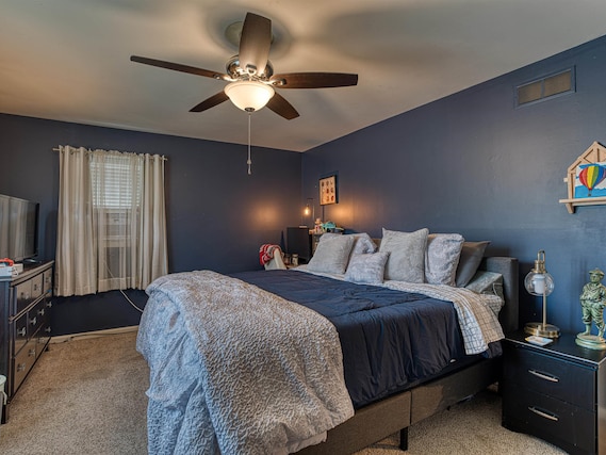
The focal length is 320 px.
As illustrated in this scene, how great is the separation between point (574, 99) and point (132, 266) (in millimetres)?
4664

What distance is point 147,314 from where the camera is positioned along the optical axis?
259cm

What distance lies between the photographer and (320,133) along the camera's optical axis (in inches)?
173

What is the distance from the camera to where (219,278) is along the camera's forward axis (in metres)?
2.62

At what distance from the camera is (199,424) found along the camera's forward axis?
3.95ft

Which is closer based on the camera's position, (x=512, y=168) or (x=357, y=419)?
(x=357, y=419)

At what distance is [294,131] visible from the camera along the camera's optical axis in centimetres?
427

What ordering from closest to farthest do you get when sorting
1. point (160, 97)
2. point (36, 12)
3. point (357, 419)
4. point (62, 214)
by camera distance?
point (357, 419)
point (36, 12)
point (160, 97)
point (62, 214)

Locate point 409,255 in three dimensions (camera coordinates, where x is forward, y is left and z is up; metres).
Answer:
(2.70, -0.89, -0.23)

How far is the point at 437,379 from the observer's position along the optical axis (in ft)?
6.48

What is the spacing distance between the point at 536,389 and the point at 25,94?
472 cm

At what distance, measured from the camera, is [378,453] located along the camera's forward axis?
72.8 inches

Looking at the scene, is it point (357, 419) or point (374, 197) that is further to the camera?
point (374, 197)

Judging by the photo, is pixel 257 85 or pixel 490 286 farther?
pixel 490 286

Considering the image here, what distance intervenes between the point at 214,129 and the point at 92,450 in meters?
3.41

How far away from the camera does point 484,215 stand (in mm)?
2875

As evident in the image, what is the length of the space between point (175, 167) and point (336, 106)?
2.37 m

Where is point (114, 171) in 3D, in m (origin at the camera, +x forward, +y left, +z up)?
(4.02, 2.31, 0.70)

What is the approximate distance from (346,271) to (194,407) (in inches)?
82.1

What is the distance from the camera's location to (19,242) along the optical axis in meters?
3.07

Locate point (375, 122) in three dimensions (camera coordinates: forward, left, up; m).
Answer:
(3.90, -0.88, 1.27)

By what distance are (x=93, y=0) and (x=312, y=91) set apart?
1734 mm

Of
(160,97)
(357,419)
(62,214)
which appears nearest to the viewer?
(357,419)
